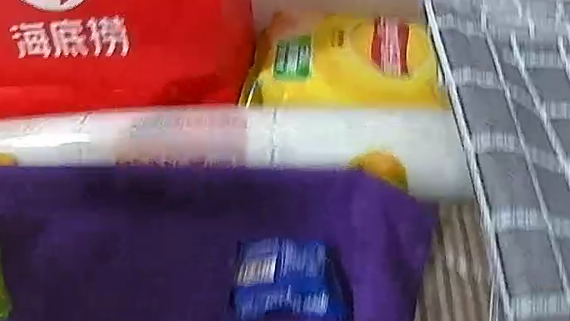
Does the dark blue snack packet stretch wider than 6.9 cm? Answer yes or no.
no
Need to know the nearer one: the dark blue snack packet or the grey checked cloth.
the dark blue snack packet
